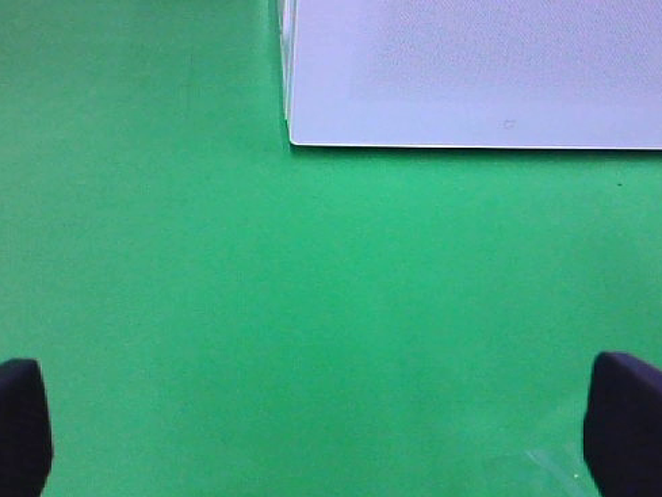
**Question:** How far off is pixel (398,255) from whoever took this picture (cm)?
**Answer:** The depth of pixel (398,255) is 46.7 cm.

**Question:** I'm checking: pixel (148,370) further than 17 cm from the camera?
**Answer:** Yes.

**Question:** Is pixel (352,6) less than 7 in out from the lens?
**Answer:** No.

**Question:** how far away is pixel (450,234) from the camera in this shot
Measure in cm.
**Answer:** Pixel (450,234) lies at roughly 48.3 cm from the camera.

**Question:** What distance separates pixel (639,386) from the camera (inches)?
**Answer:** From the viewpoint of this photo, pixel (639,386) is 4.2 in away.

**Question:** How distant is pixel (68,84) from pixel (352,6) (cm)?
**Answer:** The segment joining pixel (352,6) and pixel (68,84) has a length of 27.8 cm.

